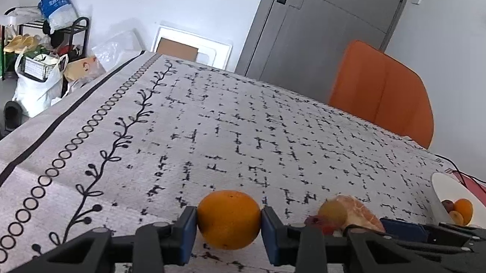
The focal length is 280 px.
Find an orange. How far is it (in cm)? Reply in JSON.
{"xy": [229, 217], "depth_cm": 13.7}
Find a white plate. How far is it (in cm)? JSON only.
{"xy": [446, 187], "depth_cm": 33.3}
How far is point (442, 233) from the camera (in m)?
0.179
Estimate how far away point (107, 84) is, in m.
0.301
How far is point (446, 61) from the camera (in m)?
1.020
